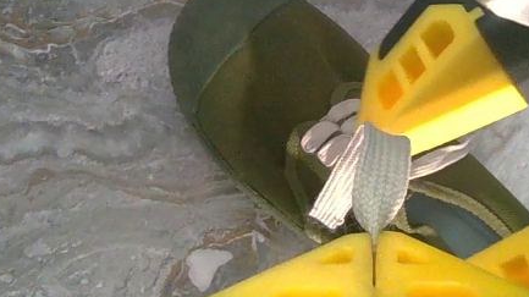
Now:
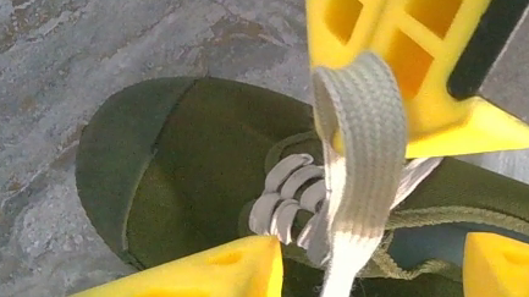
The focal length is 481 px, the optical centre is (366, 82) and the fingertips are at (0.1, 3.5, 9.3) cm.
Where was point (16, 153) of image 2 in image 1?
out of view
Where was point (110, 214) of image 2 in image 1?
[191, 79]
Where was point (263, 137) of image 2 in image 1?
[335, 72]
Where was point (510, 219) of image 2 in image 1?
[492, 216]
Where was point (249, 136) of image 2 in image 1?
[324, 66]
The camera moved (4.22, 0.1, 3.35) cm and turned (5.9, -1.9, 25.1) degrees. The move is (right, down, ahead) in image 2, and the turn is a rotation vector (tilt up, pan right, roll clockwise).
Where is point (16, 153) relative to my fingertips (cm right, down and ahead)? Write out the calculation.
Same point in image 1: out of view, so can't triangulate
Estimated depth ≈ 24.8 cm
Right of the camera ≈ -18.3 cm
Down from the camera ≈ 3.7 cm
Offset = (right, down, depth) - fingertips = (-18.3, 3.7, 24.8) - (0.1, 3.5, 9.3) = (-18.4, 0.2, 15.5) cm
Between the fingers? no
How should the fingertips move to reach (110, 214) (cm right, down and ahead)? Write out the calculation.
Same point in image 1: (191, 79)
Lens distortion: small
Corrected for the turn = (191, 79) rotated by (-5.9, 1.9, -25.1) degrees = (232, 198)
Shift in x = 232 - 110 = 122 px
Pixels from centre = 232 - 366 = -134 px
Depth = (focal length · move right - pixels from centre · move ahead) / shift = (481 · 4.22 - (-134) · 3.35) / 122 = (2029.82 - (-448.9)) / 122 = 2478.72 / 122 = 20.3 cm
Right of the camera = (x - centre x) · depth / focal length = (110 - 366) · 20.3 / 481 = -10.8 cm
Down from the camera = (y - centre y) · depth / focal length = (214 - 82) · 20.3 / 481 = 5.6 cm
Offset = (right, down, depth) - fingertips = (-10.8, 5.6, 20.3) - (0.1, 3.5, 9.3) = (-10.9, 2.1, 11.0) cm
Between the fingers? no
